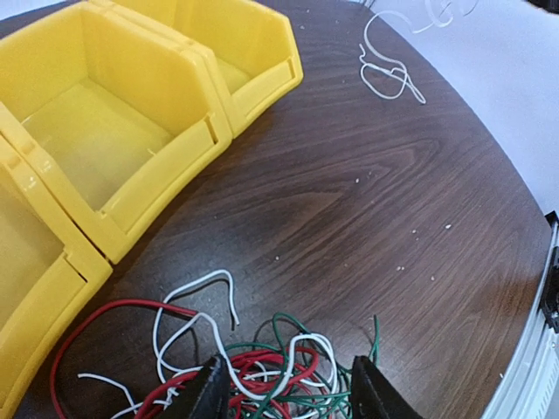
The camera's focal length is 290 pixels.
How much should the hand move up or down, in its own frame, to line up with the yellow bin at pixel <111, 111>? I need it in centimeters. Roughly is fine. Answer in a sentence.

Offset is 8 cm up.

how far do the fingers have to go forward to get to the yellow bin at pixel <111, 111>
I need it in centimeters. Roughly is fine. Tell me briefly.

16 cm forward.

